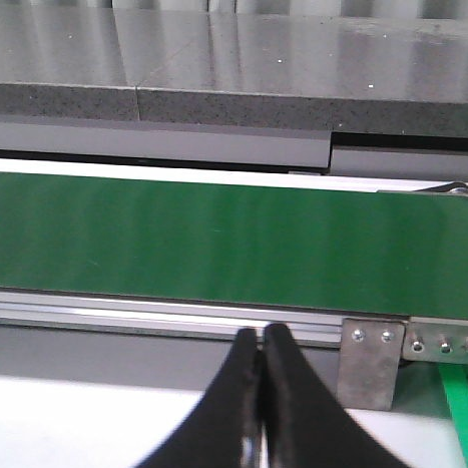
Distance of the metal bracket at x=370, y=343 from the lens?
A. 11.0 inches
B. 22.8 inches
A

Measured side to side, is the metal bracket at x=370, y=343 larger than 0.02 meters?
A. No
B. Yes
B

